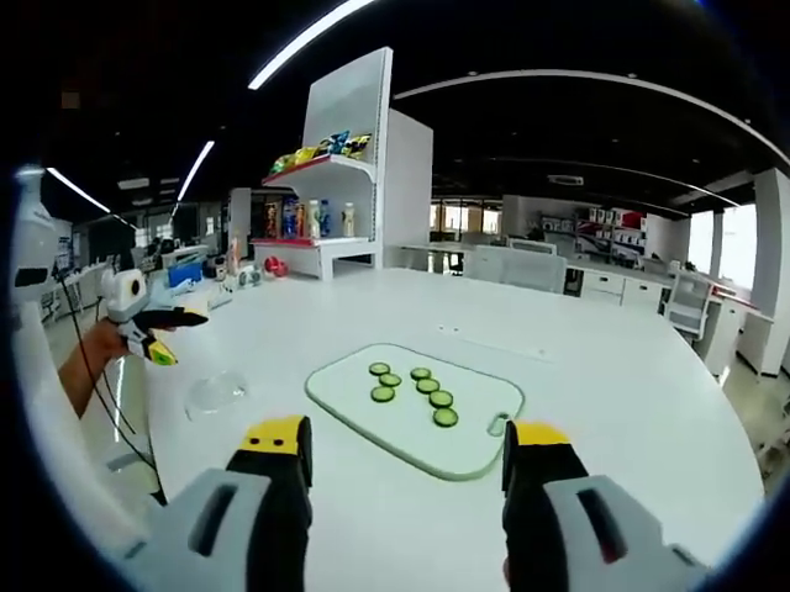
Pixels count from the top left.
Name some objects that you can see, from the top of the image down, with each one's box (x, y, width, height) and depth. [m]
- white display shelf: [262, 155, 114, 44], 1.228 m
- white office chair: [509, 238, 48, 17], 2.089 m
- white office chair: [465, 247, 102, 47], 1.026 m
- white drawer cabinet: [581, 270, 44, 27], 1.770 m
- white cutting board: [306, 344, 219, 136], 0.279 m
- green cucumber slice: [369, 363, 21, 13], 0.395 m
- green cucumber slice: [410, 368, 22, 13], 0.385 m
- green cucumber slice: [379, 374, 22, 13], 0.368 m
- green cucumber slice: [416, 379, 25, 16], 0.355 m
- green cucumber slice: [370, 386, 25, 17], 0.334 m
- green cucumber slice: [430, 390, 23, 18], 0.326 m
- green cucumber slice: [433, 408, 26, 20], 0.291 m

